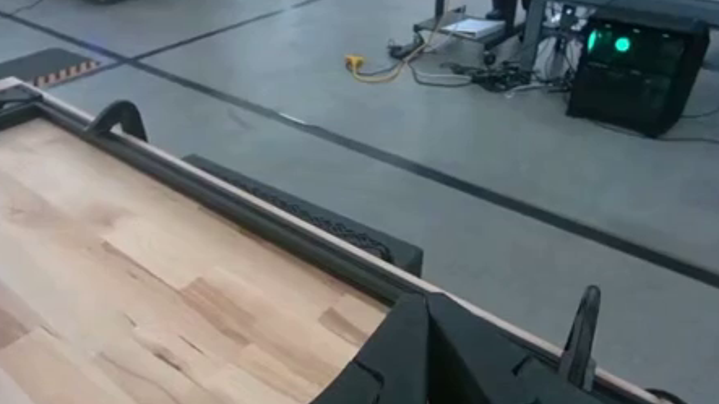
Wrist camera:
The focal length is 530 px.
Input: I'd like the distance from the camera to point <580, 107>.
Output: roughly 2.62 metres
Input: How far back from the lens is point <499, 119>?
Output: roughly 2.59 metres
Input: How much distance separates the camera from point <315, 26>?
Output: roughly 3.73 metres
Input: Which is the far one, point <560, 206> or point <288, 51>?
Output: point <288, 51>
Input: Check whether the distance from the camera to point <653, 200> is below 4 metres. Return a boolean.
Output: true
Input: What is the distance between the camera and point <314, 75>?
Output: roughly 3.02 metres
